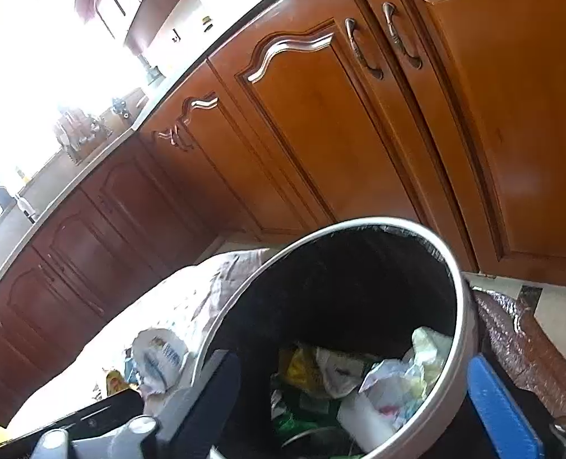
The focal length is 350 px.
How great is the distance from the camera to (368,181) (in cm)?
72.8

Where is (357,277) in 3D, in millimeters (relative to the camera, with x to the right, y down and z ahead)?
(64, 41, 288)

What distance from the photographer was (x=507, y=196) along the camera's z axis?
1.639 feet

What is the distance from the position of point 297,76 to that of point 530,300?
2.211 ft

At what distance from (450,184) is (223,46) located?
22.41 inches

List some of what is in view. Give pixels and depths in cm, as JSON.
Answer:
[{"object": "wooden cabinets", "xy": [539, 101], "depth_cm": 34.6}, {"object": "worktop", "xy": [210, 40], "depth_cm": 69.1}]

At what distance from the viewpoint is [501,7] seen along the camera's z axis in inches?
11.72

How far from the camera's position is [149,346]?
28.5 cm

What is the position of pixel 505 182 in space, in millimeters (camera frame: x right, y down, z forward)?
(364, -88, 486)

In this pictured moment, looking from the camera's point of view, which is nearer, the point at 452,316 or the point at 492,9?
the point at 452,316

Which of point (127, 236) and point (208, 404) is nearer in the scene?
point (208, 404)

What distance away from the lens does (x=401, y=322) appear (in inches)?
11.23

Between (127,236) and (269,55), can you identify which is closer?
(269,55)

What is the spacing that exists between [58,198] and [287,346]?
149.5 cm

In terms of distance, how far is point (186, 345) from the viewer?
32.5 centimetres

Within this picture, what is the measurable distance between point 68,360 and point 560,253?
188.5cm

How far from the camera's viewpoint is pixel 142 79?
1581 millimetres

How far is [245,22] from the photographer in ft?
1.960
